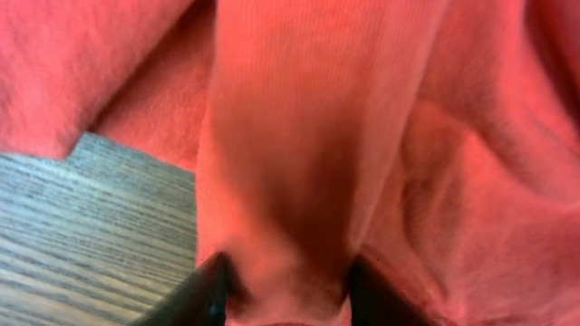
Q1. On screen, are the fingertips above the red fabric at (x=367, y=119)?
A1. Nope.

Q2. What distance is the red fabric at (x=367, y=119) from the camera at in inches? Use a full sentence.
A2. Along the camera's viewing axis, the red fabric at (x=367, y=119) is 3.1 inches out.

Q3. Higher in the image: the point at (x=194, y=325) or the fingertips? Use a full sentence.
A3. The fingertips are higher in the image.

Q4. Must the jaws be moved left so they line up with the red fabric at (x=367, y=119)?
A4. nope

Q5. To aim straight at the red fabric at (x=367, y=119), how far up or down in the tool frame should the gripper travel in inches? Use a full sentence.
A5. The TCP, moving up or down in the tool frame to center on the red fabric at (x=367, y=119), needs to go 1.9 inches up.

